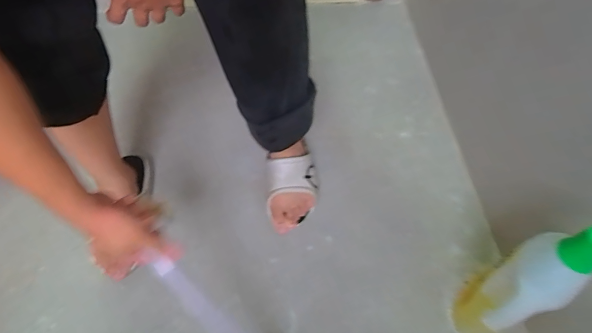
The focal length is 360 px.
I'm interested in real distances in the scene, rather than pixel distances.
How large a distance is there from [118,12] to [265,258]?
0.54 metres

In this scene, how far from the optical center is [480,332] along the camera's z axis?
0.69 m

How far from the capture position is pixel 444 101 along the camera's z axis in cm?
109.0

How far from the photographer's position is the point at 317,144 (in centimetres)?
93.6

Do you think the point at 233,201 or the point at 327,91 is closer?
the point at 233,201

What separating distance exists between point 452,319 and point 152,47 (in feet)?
2.98

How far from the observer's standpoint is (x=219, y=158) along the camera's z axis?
89.2 cm

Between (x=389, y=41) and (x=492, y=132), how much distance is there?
0.46 meters

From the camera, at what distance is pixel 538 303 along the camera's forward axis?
550 millimetres

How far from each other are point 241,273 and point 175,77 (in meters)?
0.53

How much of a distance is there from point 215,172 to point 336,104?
391 mm

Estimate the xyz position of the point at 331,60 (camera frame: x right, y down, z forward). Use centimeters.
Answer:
(10.4, -32.2, 109.0)

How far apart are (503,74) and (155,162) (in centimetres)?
83.2

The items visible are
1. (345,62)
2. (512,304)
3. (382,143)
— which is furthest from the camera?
(345,62)

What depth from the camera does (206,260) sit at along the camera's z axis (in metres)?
0.76

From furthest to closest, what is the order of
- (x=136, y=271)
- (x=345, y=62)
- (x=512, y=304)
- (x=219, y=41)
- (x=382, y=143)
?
1. (x=345, y=62)
2. (x=382, y=143)
3. (x=136, y=271)
4. (x=512, y=304)
5. (x=219, y=41)

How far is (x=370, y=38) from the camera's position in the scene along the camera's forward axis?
1181mm

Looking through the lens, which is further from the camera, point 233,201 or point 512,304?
point 233,201

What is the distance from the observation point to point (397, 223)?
842 mm

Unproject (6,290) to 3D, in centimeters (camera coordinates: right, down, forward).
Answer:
(-59.5, 25.5, 69.5)

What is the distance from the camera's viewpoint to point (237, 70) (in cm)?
50.8

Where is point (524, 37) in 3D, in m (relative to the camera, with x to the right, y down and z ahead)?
(0.433, -0.247, 0.717)

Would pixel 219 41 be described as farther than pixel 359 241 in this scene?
No
